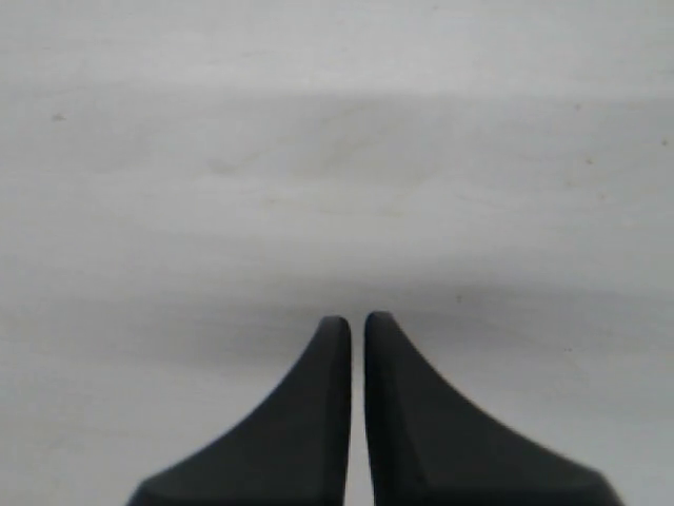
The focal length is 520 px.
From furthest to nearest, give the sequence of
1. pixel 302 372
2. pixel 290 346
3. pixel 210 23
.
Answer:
1. pixel 290 346
2. pixel 210 23
3. pixel 302 372

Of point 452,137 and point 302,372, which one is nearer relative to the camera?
point 302,372

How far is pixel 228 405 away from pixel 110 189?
0.304 ft

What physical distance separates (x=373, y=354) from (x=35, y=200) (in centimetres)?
15.3

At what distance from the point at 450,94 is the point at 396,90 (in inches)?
0.72

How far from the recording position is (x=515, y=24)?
17.2 centimetres

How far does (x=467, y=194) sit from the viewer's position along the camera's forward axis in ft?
0.60

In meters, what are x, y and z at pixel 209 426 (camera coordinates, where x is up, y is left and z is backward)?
(-0.076, 0.050, -0.205)

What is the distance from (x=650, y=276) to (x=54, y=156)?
0.22 m

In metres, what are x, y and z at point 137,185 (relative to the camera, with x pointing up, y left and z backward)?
(0.017, 0.071, -0.187)

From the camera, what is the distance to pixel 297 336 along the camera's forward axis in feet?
0.64

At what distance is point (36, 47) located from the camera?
0.18 meters

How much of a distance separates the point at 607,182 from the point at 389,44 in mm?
89

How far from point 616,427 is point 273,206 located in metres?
0.15

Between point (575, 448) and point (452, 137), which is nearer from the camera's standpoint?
point (452, 137)

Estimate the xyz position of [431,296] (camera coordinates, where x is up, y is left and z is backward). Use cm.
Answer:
(-2.4, -3.5, -19.1)

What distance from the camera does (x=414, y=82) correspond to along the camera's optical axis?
0.18 m

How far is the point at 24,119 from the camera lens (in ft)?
0.60

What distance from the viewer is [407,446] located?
6.4cm

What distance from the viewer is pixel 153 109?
0.18 metres

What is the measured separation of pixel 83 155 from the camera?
186 millimetres

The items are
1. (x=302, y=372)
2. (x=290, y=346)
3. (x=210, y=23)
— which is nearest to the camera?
(x=302, y=372)
